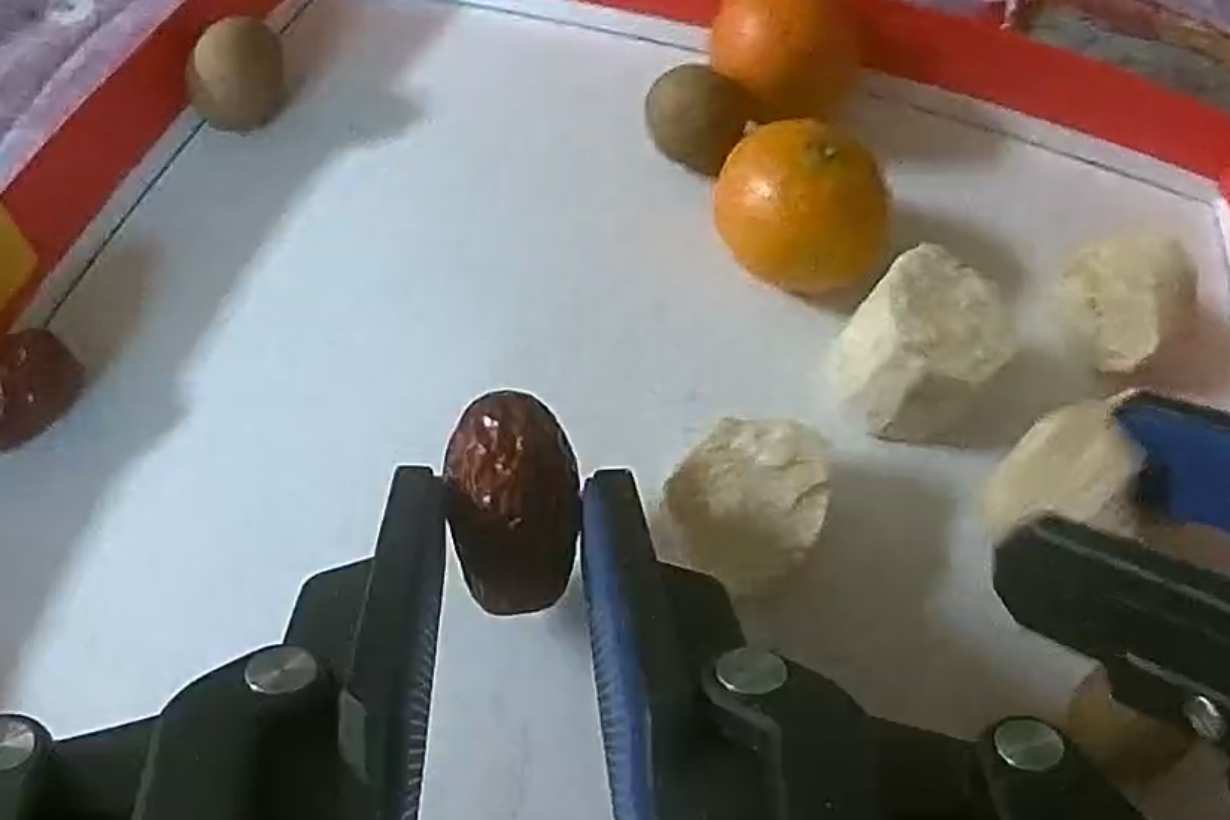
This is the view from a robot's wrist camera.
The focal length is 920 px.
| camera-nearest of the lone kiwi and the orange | orange |
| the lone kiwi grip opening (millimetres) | 23 |
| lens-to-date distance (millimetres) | 117 |
